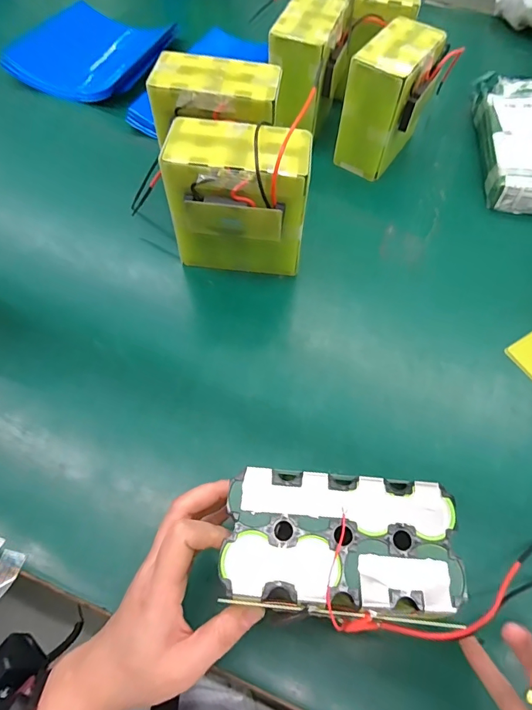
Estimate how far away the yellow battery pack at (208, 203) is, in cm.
47.1
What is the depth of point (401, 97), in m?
0.551
